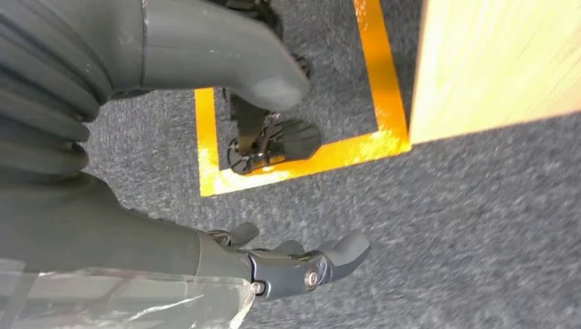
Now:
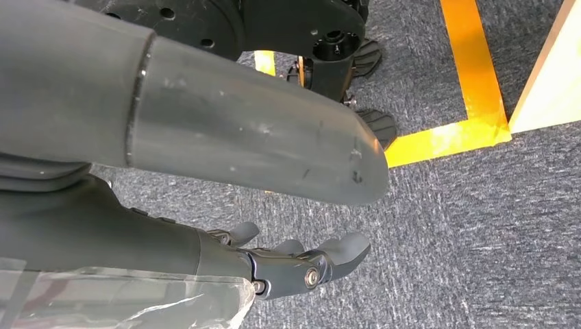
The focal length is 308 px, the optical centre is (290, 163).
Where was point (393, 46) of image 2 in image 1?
[319, 64]
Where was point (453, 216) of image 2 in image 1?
[365, 216]
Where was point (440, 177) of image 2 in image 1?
[355, 182]
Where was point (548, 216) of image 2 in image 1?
[436, 213]
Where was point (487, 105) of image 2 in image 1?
[393, 119]
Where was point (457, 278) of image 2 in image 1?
[367, 269]
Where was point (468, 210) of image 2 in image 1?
[378, 210]
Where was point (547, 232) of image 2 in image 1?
[435, 226]
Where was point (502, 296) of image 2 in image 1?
[402, 281]
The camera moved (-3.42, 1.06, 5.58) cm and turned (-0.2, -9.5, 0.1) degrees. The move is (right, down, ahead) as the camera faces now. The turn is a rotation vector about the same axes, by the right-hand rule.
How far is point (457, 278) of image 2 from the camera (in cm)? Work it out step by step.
Match in image 1: (367, 269)
Lens distortion: small
With the camera's turn undone = (367, 269) rotated by (0.2, 9.5, -0.1) degrees = (424, 274)
Parallax in x = 424 - 457 = -33 px
Pixels from centre = 424 - 290 = 134 px
Depth = (focal length * move right - pixels from centre * move ahead) / parallax = (308 * (-3.42) - 134 * 5.58) / (-33) = (-1053.36 - 747.72) / (-33) = -1801.08 / (-33) = 54.6 cm
